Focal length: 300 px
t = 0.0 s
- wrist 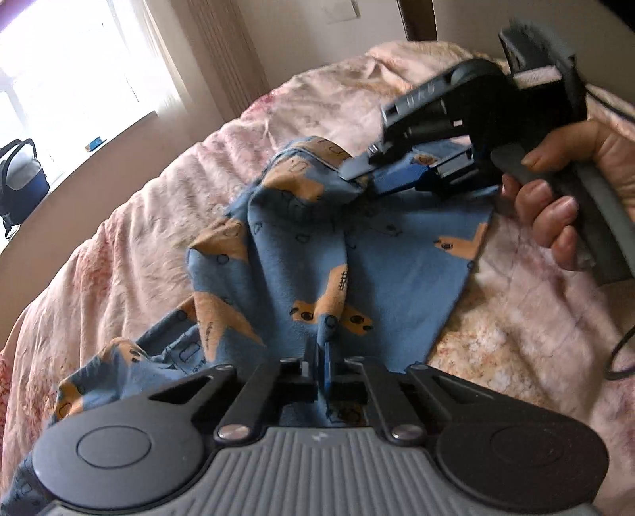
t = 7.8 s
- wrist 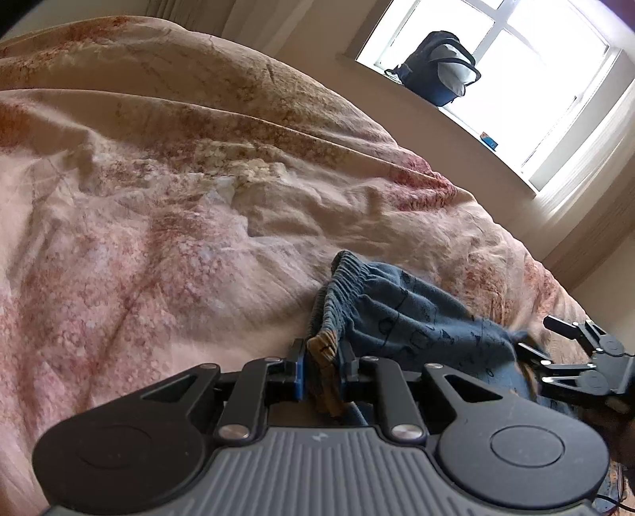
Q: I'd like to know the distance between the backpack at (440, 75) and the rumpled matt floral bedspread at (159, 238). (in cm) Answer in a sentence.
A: The distance from the backpack at (440, 75) to the rumpled matt floral bedspread at (159, 238) is 160.1cm.
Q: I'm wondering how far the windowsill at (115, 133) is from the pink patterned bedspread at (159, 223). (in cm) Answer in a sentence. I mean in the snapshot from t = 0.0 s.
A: The 3D distance between the pink patterned bedspread at (159, 223) and the windowsill at (115, 133) comes to 135.0cm.
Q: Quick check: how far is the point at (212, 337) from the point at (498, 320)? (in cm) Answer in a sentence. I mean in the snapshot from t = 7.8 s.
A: A string stretched from the point at (212, 337) to the point at (498, 320) would measure 27.3cm.
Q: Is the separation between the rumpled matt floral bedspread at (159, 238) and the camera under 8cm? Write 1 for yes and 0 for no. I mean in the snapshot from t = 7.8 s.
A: 0
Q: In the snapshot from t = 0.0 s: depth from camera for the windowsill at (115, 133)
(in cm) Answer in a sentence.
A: The windowsill at (115, 133) has a depth from the camera of 109.6cm.
